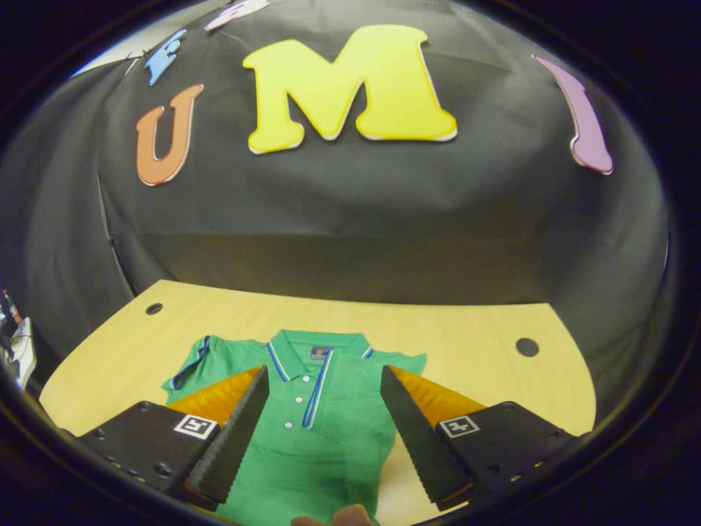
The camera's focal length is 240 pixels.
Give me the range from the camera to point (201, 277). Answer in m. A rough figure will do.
0.52 metres, roughly.
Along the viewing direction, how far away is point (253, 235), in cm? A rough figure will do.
Its depth is about 42 centimetres.
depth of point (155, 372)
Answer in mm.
I'd say 251 millimetres.
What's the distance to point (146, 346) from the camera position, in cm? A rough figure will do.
It's 30 centimetres away.
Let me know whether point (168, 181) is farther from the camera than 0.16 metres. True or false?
true
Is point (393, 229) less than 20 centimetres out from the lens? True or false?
false
